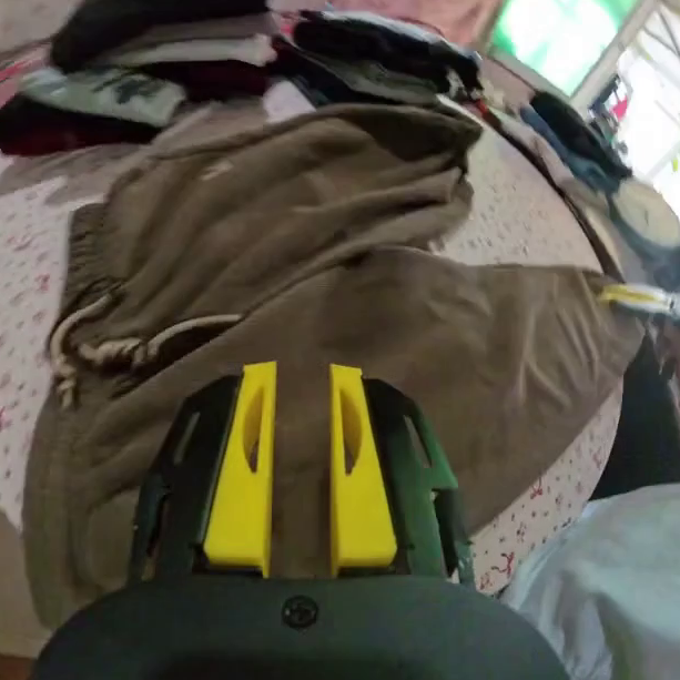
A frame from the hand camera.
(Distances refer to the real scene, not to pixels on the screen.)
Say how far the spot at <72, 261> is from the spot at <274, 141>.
0.26 m.
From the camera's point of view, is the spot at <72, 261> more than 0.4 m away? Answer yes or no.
No.
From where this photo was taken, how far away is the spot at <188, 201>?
0.29 m.
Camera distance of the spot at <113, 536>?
0.14 m.
